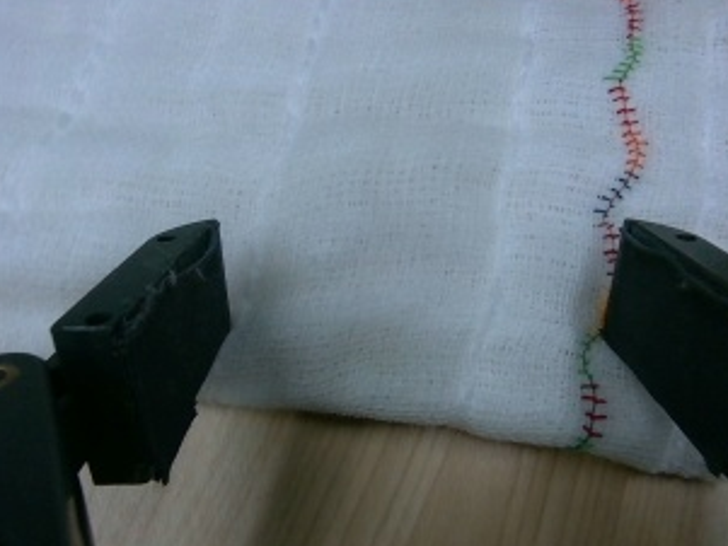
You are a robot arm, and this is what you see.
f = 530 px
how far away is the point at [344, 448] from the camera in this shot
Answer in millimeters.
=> 101 mm
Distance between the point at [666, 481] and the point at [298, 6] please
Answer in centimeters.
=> 12.7 cm
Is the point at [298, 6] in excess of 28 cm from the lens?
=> No
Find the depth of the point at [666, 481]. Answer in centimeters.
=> 9.5 cm
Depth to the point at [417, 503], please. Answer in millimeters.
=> 97 mm
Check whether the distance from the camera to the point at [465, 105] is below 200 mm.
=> Yes
